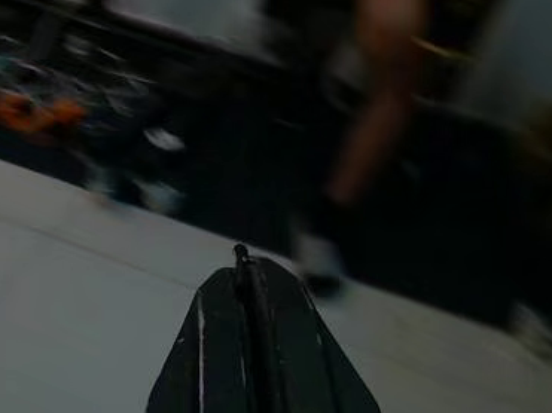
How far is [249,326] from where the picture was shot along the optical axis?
0.289 feet

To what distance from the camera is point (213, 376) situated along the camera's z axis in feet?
0.261

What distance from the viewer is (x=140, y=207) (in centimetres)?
135.4

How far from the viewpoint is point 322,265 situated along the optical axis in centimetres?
128.1

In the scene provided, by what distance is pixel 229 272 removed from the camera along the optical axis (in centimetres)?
10.3

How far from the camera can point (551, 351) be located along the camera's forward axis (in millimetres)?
1302

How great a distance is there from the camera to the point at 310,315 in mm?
87

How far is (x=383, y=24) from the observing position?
98.5 cm
